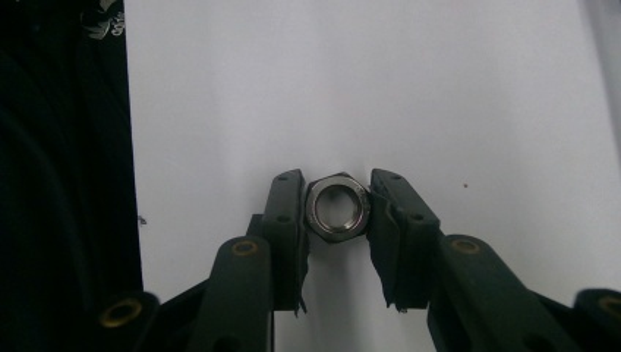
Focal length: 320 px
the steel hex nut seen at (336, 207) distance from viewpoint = 10 cm.
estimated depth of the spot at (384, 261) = 8 cm.
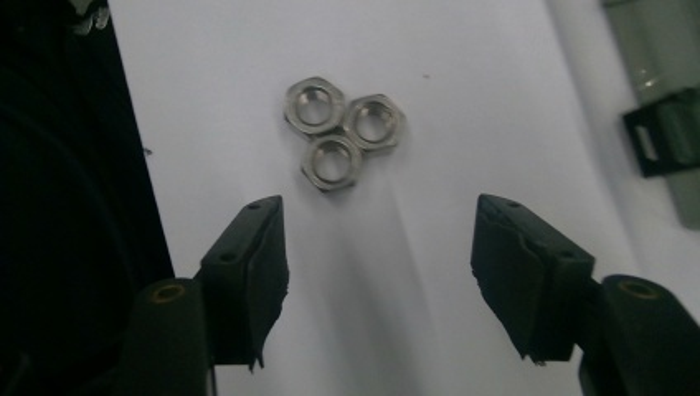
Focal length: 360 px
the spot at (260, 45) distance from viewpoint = 14 cm.
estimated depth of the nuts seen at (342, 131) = 14 cm.
